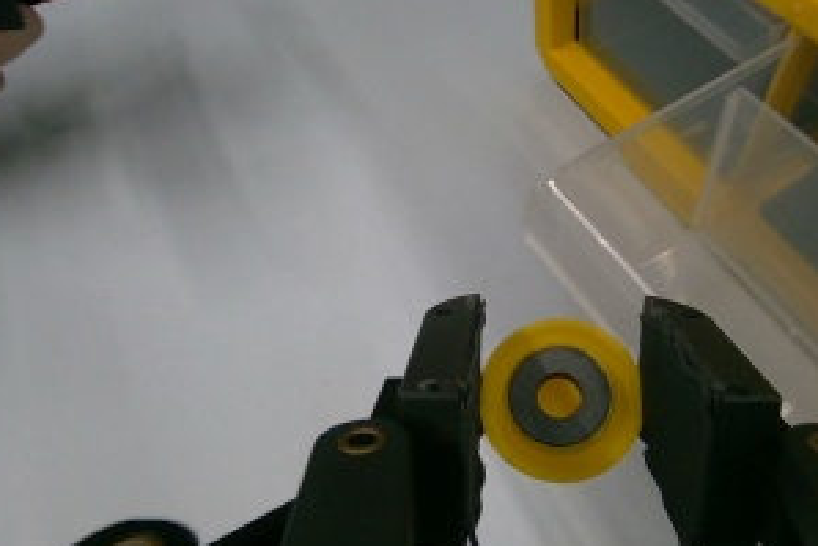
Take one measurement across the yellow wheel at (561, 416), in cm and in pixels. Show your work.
Physical size ≈ 2.4 cm
Opposite edges: (561, 319), (561, 481)
Size in pixels = 481 − 319 = 162 px
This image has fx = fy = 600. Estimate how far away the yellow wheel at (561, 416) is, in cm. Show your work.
Distance from the camera = focal length × physical size / size in pixels = 600 × 2.4 / 162 = 8.9 cm
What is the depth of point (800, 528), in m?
0.060
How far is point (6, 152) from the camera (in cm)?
33.8
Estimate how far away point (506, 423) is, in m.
0.088
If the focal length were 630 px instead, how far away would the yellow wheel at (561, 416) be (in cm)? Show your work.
Distance from the camera = focal length × physical size / size in pixels = 630 × 2.4 / 162 = 9.3 cm
